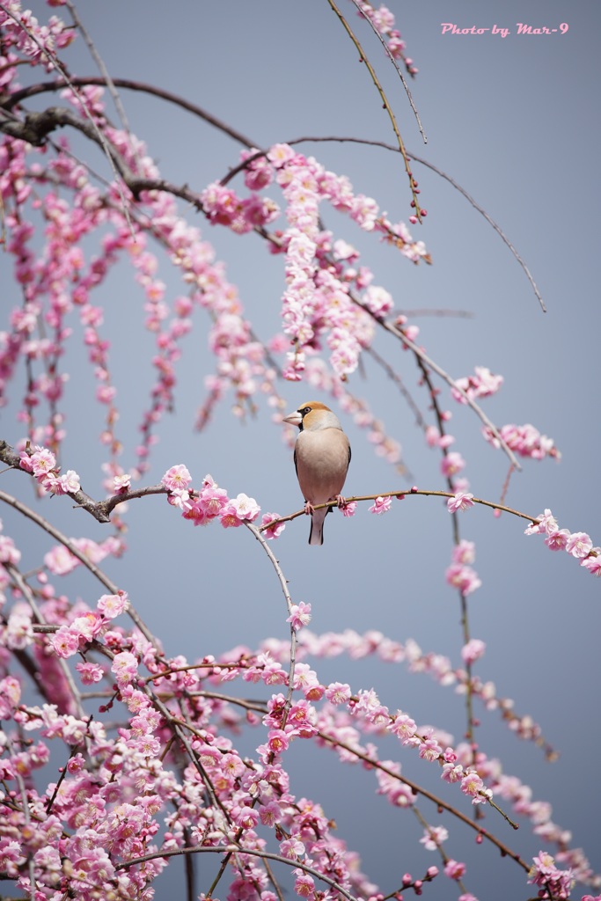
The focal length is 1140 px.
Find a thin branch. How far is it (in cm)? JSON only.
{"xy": [445, 178], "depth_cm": 135.4}
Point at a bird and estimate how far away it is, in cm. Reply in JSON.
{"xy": [320, 460], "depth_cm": 129.5}
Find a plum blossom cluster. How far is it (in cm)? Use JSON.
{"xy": [215, 502], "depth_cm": 116.1}
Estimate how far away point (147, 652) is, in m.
1.272
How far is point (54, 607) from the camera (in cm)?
175.2
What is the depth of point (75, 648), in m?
1.193
